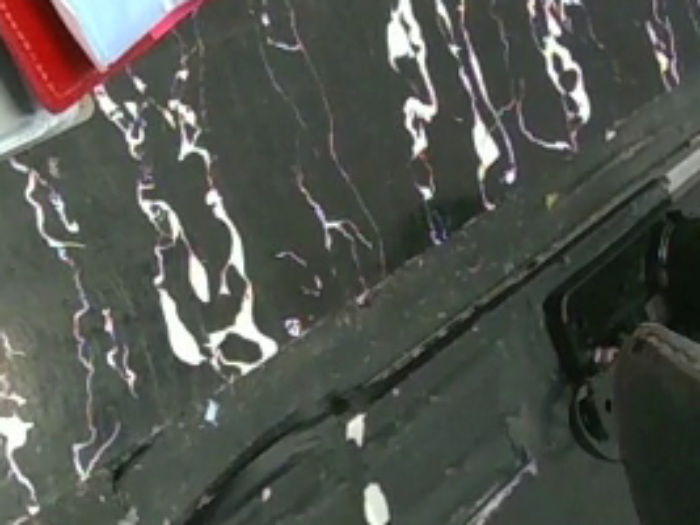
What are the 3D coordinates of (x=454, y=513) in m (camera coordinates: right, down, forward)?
(0.039, 0.094, 0.436)

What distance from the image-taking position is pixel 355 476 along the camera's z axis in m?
0.40

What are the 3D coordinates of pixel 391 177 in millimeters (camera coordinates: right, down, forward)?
(15, -32, 430)

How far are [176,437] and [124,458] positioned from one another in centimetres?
2.0

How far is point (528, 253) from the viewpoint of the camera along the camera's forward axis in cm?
49.0

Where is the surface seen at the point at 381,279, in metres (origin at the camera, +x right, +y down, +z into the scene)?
(0.011, 0.006, 0.419)

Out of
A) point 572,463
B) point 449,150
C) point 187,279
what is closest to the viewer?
point 187,279

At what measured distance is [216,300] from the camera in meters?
0.36

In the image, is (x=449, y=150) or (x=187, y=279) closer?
(x=187, y=279)

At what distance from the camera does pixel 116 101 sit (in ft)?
1.12

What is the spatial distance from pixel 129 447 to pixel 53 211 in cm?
7.3

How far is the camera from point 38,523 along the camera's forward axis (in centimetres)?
31.1

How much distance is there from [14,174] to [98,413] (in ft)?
0.24

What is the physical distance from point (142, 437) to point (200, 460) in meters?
0.03

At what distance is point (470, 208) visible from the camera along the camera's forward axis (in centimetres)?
46.3

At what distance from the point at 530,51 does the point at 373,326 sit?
164mm

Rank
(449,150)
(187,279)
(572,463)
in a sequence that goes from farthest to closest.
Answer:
(572,463) → (449,150) → (187,279)

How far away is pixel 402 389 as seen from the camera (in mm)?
427

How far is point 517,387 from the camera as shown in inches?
18.73

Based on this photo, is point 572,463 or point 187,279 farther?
point 572,463

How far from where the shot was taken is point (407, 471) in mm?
423

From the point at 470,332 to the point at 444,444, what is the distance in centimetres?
4.8
